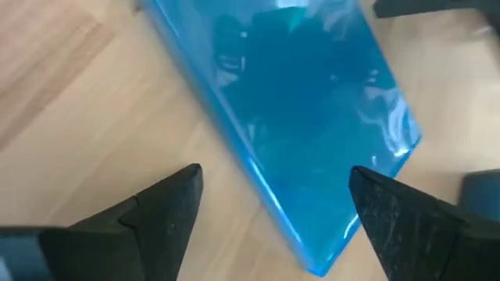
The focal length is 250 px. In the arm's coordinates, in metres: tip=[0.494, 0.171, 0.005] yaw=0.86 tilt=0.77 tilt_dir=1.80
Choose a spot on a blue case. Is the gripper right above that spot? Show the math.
Blue case: at (282, 62)
Where the gripper would land: (262, 184)
Gap right in the picture ≈ 0.010 m
Gap up in the picture ≈ 0.064 m
Picture right, in the arm's axes = (cos(yaw), sin(yaw)) = (cos(0.86), sin(0.86)) = (0.652, 0.758)
Picture up, in the arm's axes = (-sin(yaw), cos(yaw)) = (-0.758, 0.652)
Move = gap right × picture right + gap up × picture up = 0.010 × (0.652, 0.758) + 0.064 × (-0.758, 0.652) = (-0.042, 0.049) m
New position = tip + move = (0.494, 0.171) + (-0.042, 0.049) = (0.452, 0.220) m
Length of the move = √((-0.042)² + 0.049²) = 0.065 m
Lined up (within 0.02 m)? 0.065 ≥ 0.02, so no
